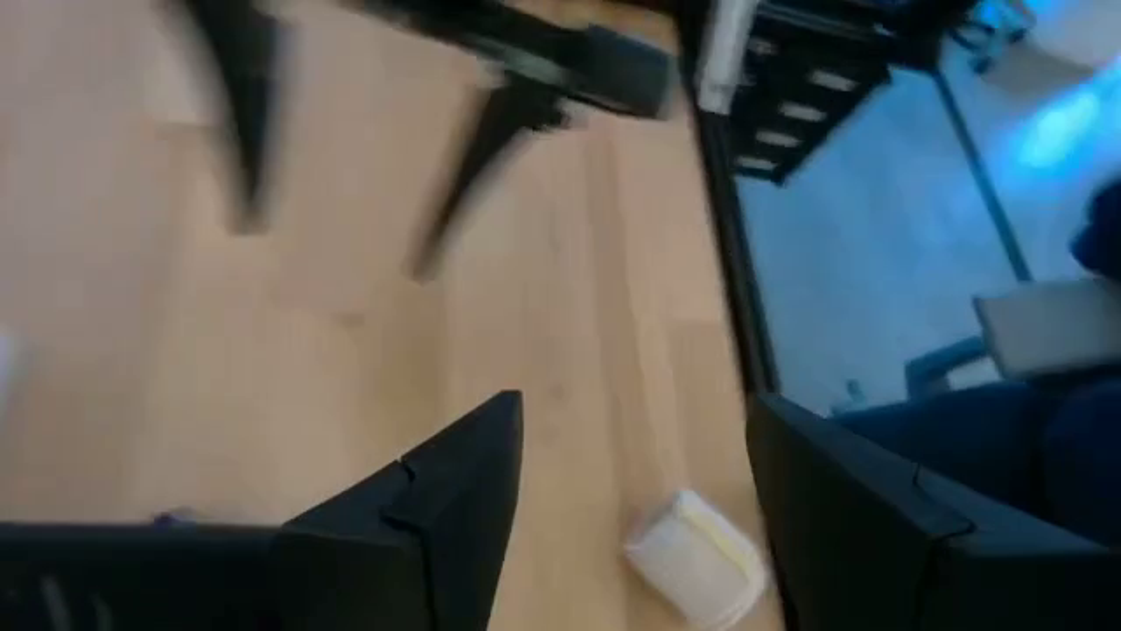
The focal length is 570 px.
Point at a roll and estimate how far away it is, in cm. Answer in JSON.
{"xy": [696, 560], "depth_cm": 28.0}
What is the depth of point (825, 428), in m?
0.086
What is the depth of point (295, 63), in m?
0.373
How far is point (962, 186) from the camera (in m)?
1.945
